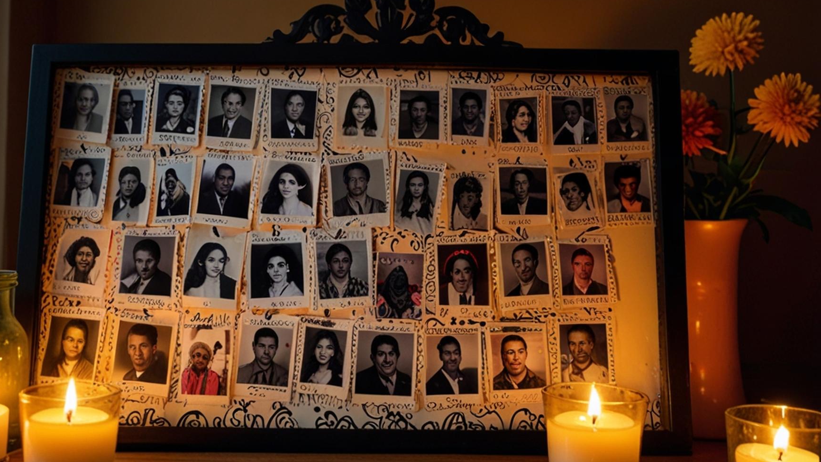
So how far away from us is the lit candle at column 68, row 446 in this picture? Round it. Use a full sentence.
The distance between the lens and the lit candle at column 68, row 446 is 68 centimeters.

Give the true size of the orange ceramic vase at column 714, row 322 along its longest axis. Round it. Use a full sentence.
End to end, the orange ceramic vase at column 714, row 322 spans about 19 centimeters.

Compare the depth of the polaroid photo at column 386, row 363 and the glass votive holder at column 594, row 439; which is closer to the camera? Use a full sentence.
In the depth comparison of the polaroid photo at column 386, row 363 and the glass votive holder at column 594, row 439, the closer one is the glass votive holder.

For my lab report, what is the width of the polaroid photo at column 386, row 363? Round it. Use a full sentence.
The polaroid photo at column 386, row 363 is roughly 5 centimeters across.

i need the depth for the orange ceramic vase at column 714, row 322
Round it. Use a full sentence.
The range from the camera to the orange ceramic vase at column 714, row 322 is 85 centimeters.

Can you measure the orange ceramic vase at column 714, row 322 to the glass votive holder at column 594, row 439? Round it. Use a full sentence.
A straight line from the orange ceramic vase at column 714, row 322 to the glass votive holder at column 594, row 439 would be 23 centimeters long.

